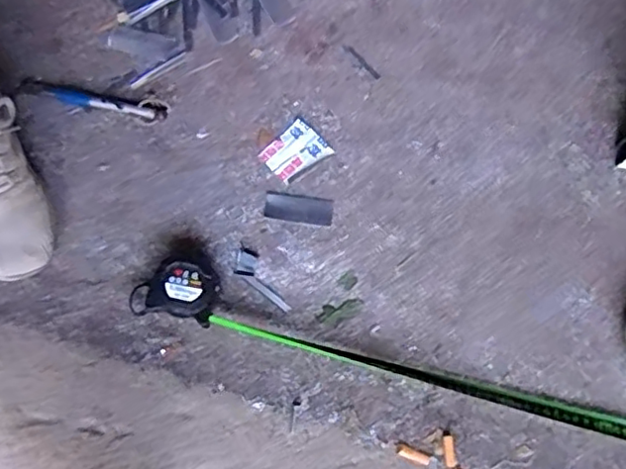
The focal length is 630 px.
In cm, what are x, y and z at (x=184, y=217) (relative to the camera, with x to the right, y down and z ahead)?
(-14.7, -2.0, 71.6)

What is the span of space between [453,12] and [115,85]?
1.386ft

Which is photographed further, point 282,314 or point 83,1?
point 83,1

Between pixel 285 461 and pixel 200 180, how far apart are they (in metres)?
0.319

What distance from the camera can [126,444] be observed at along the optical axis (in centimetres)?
62.9

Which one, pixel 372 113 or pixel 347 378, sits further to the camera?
pixel 372 113

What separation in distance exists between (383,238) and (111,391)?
0.331m

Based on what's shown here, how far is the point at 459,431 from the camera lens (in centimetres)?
65.4

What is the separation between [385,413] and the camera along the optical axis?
0.656 m

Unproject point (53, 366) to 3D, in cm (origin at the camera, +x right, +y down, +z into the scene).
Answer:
(-26.9, 13.7, 65.6)

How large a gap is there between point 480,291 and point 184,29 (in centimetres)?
46.5

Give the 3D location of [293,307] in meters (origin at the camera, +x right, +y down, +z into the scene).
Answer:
(-0.021, 0.079, 0.692)

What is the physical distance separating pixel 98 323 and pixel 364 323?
28.6cm

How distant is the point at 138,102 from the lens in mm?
730

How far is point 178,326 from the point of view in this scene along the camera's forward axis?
683 millimetres

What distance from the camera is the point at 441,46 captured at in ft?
2.496

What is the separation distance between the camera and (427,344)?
68.0cm

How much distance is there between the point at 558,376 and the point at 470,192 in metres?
0.217

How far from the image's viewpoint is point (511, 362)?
2.224ft

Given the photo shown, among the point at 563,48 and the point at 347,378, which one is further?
the point at 563,48

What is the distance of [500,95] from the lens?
2.432ft
